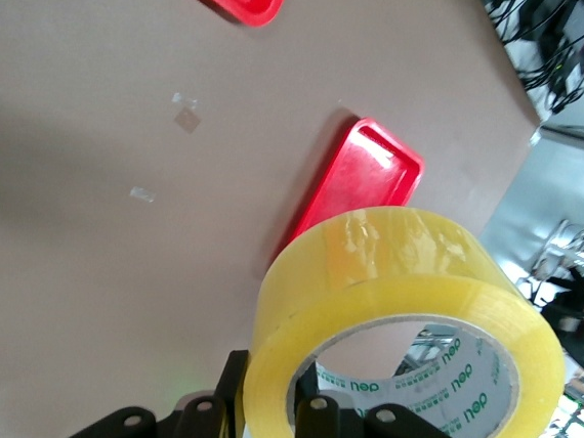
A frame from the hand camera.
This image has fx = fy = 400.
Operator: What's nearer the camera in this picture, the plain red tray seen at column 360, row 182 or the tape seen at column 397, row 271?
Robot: The tape is nearer.
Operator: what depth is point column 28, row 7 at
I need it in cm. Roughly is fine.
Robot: Roughly 37 cm from the viewpoint.
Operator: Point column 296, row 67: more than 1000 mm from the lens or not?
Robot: no
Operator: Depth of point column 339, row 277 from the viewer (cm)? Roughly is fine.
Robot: It's roughly 12 cm from the lens.
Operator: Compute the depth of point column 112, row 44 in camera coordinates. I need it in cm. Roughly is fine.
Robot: I'd estimate 43 cm.
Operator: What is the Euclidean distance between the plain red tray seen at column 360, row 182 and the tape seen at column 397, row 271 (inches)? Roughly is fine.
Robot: 27 in or so.
